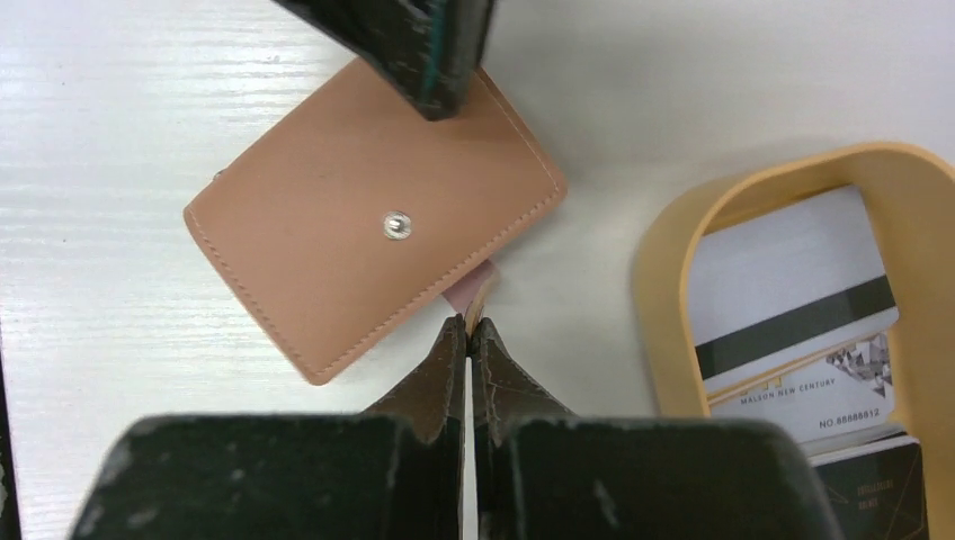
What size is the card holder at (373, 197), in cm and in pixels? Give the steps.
Actual size ≈ 10.3 cm
Opposite edges: (238, 299), (502, 96)
Size in pixels = √((502 - 238)² + (299 - 96)²) = 333 px
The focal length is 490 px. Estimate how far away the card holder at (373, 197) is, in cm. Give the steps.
Distance = focal length × actual size / size in pixels = 490 × 10.3 / 333 = 15.2 cm
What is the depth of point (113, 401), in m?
0.171
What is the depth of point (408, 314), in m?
0.151
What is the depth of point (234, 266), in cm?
14.8
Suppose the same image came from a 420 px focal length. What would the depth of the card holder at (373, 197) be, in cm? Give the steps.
Distance = focal length × actual size / size in pixels = 420 × 10.3 / 333 = 13.0 cm
